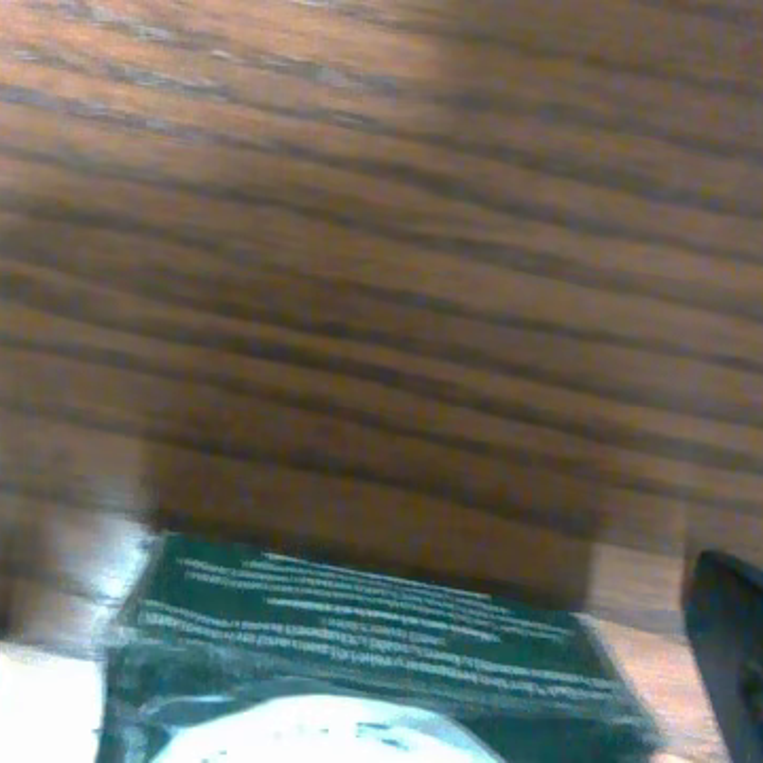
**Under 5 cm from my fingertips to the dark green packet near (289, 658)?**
yes

